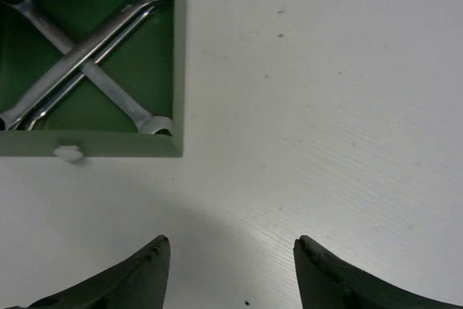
Would the horizontal pixel coordinate of the centre be larger than that of the white knob at (70, 152)? Answer: Yes
If the robot grabbed at the view's centre and missed the white knob at (70, 152), which way should the next attempt move, left or right? Answer: Left
To open up the sideways distance to the wrenches at (87, 66), should the arm shift right or left as seen by the wrist camera? Answer: Right
